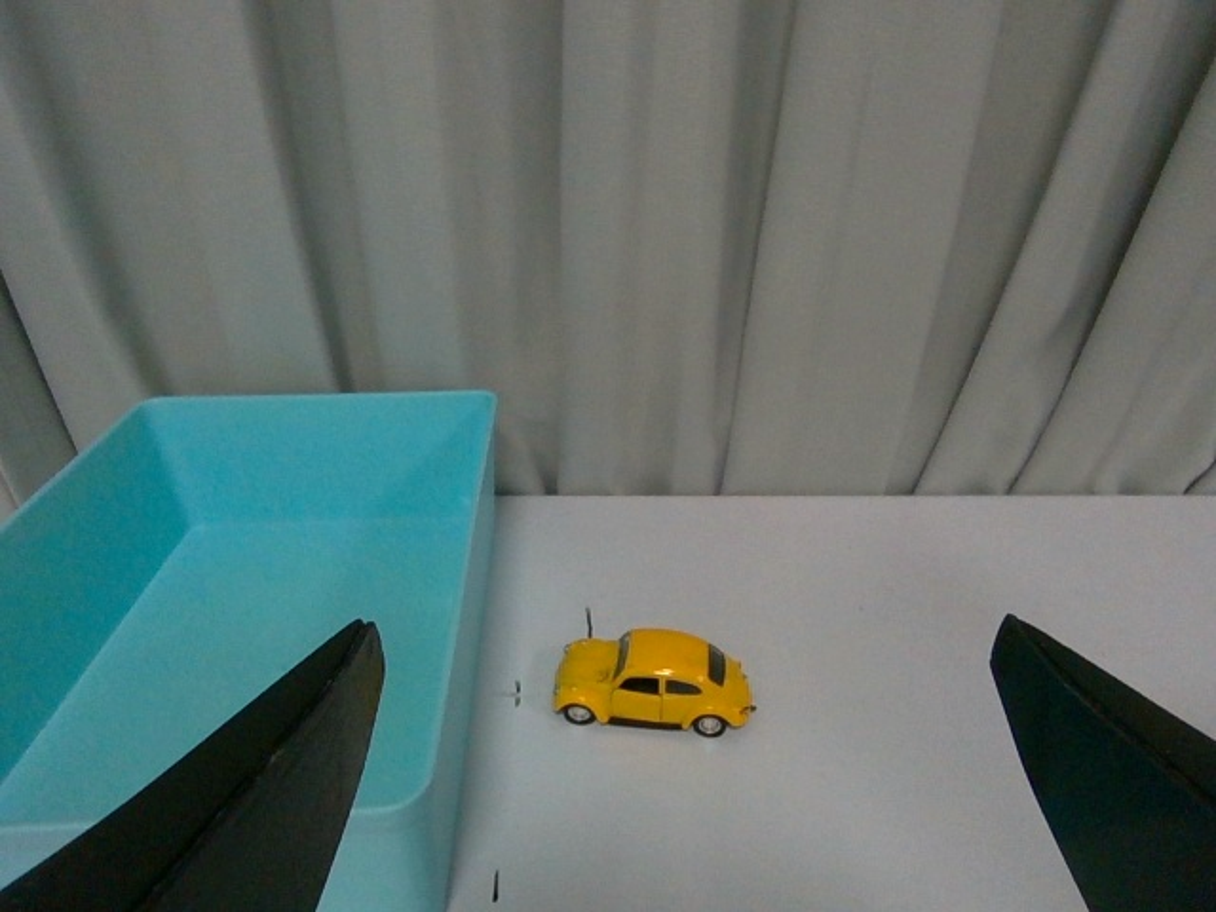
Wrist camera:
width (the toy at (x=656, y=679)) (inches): 2.0
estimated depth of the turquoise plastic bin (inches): 21.4
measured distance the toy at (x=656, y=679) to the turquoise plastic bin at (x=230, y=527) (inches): 13.5
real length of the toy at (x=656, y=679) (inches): 4.0
